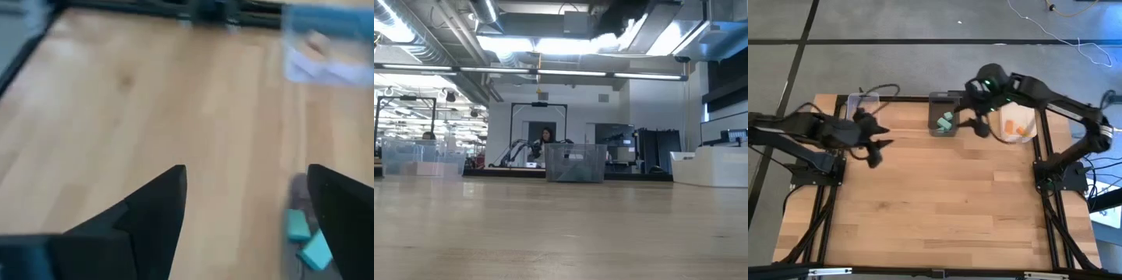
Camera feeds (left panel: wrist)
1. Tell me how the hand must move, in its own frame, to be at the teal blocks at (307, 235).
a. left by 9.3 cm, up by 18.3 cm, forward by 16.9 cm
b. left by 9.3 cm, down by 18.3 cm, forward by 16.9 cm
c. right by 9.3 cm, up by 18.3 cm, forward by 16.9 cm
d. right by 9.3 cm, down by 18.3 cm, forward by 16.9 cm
d
